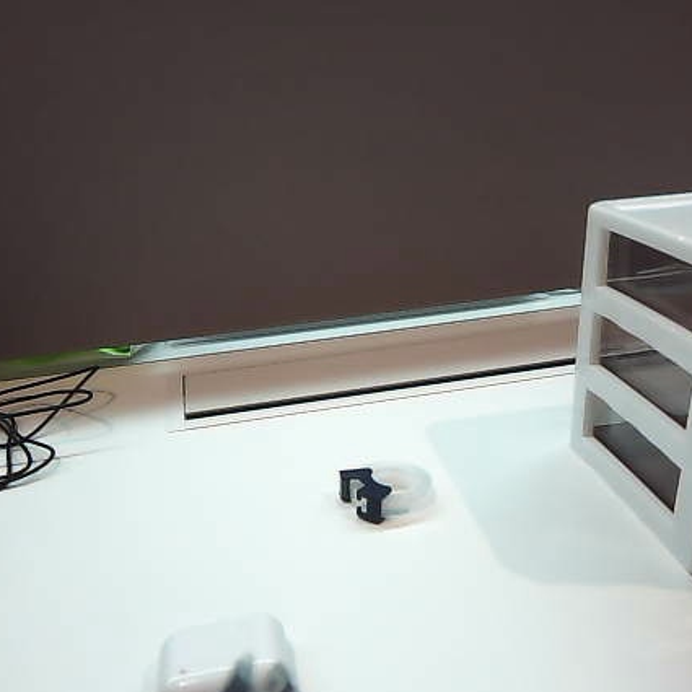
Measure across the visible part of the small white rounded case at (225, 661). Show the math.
Real size ≈ 5.7 cm
Endpoints: (156, 690), (285, 638)
Size in the image = √((285 − 156)² + (690 − 638)²) = 139 px
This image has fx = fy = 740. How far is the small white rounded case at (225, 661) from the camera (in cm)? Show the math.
Distance from the camera = focal length × real size / size in the image = 740 × 5.7 / 139 = 30.3 cm
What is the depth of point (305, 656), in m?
0.34
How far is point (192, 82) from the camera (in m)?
0.58
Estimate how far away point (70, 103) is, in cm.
57.3
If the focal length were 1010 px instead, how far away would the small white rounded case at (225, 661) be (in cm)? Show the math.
Distance from the camera = focal length × real size / size in the image = 1010 × 5.7 / 139 = 41.4 cm
